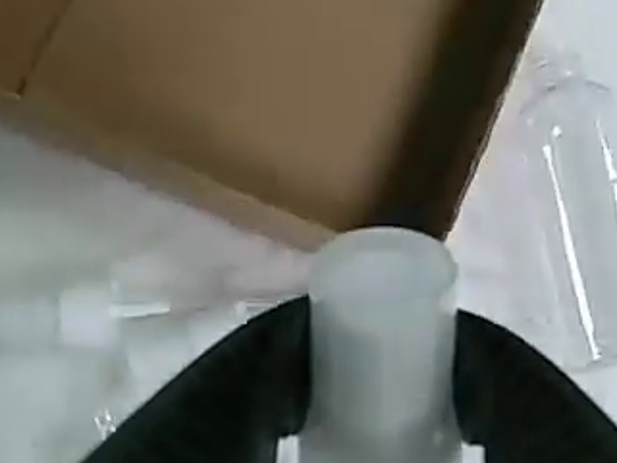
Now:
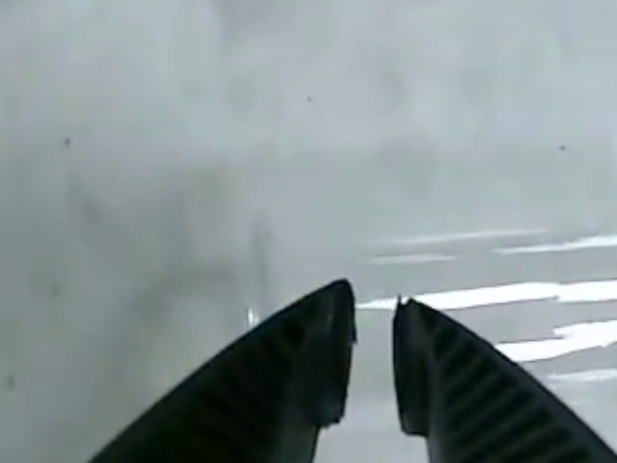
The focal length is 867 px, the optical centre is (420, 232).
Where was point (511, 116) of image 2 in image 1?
out of view
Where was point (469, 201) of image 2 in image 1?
out of view
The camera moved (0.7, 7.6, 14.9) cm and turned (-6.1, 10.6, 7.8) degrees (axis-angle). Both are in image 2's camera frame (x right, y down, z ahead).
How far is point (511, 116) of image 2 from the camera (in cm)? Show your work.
In image 1: out of view, so can't triangulate
Estimated depth ≈ 18.6 cm
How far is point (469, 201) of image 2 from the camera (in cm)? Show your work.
In image 1: out of view, so can't triangulate
Estimated depth ≈ 18.4 cm
